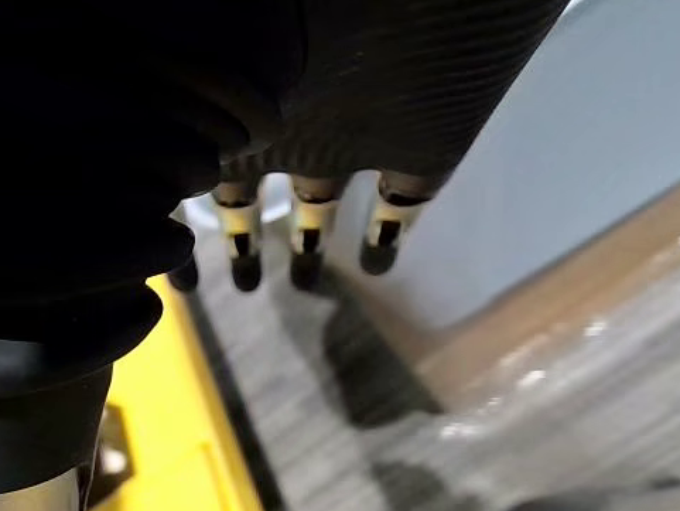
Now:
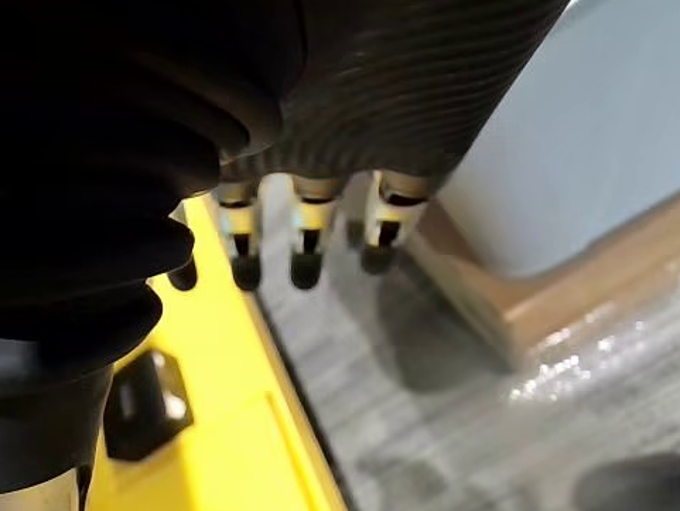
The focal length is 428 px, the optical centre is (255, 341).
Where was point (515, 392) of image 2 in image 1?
[446, 432]
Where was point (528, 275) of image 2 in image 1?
[429, 331]
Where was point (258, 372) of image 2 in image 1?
[197, 420]
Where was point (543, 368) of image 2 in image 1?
[471, 408]
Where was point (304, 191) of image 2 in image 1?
on the gripper
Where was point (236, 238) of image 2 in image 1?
on the gripper
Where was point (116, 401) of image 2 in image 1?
hidden
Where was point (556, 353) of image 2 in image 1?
[481, 392]
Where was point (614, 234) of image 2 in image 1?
[505, 292]
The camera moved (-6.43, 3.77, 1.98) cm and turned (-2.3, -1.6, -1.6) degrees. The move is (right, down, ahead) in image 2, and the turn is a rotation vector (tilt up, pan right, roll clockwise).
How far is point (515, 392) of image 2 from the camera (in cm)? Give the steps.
Same point in image 1: (446, 432)
Lens distortion: small
Without the rotation = (446, 432) rotated by (2.3, 1.6, 1.6) degrees = (457, 421)
Shift in x = 457 - 515 = -58 px
Pixels from centre = 457 - 255 = 202 px
Depth = (focal length * move right - pixels from centre * move ahead) / shift = (428 * (-6.43) - 202 * 1.98) / (-58) = (-2752.04 - 399.96) / (-58) = -3152 / (-58) = 54.3 cm
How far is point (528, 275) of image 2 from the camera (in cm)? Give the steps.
Same point in image 1: (429, 331)
Lens distortion: small
Without the rotation = (429, 331) rotated by (2.3, 1.6, 1.6) degrees = (444, 319)
Shift in x = 444 - 528 = -84 px
Pixels from centre = 444 - 255 = 189 px
Depth = (focal length * move right - pixels from centre * move ahead) / shift = (428 * (-6.43) - 189 * 1.98) / (-84) = (-2752.04 - 374.22) / (-84) = -3126.26 / (-84) = 37.2 cm
